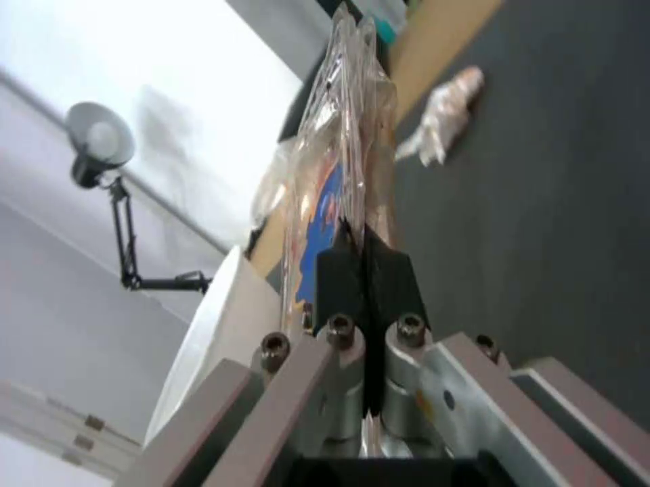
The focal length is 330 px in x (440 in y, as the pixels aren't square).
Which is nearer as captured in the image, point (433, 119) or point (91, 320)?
point (433, 119)

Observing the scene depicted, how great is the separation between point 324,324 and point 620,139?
0.181m

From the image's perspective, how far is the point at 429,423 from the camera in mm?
89

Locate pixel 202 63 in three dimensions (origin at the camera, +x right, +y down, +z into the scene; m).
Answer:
(-0.273, -0.298, 0.724)

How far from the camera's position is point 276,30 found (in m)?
0.713

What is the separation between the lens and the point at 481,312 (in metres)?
0.200

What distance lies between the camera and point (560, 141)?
0.203m

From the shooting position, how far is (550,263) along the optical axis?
17.7cm

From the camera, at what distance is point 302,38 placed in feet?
2.480

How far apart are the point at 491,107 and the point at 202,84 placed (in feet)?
2.189

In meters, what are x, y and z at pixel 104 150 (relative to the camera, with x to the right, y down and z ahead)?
(-0.480, -0.151, 0.708)

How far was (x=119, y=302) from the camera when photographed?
1.170 meters

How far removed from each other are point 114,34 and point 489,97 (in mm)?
809

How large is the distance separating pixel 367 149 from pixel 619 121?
0.144 metres

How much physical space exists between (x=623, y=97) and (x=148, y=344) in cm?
130.8

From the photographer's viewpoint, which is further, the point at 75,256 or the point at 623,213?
the point at 75,256

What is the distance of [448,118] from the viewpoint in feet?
0.916

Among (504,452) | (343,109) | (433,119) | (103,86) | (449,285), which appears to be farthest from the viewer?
(103,86)

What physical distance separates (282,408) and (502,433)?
0.043 m

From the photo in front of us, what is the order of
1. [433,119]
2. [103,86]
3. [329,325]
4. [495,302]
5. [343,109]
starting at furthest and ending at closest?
[103,86]
[433,119]
[495,302]
[343,109]
[329,325]

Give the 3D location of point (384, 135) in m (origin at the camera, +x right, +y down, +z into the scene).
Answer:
(0.028, -0.039, 0.157)

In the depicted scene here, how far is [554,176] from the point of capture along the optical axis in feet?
0.641

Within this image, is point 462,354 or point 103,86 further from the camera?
point 103,86
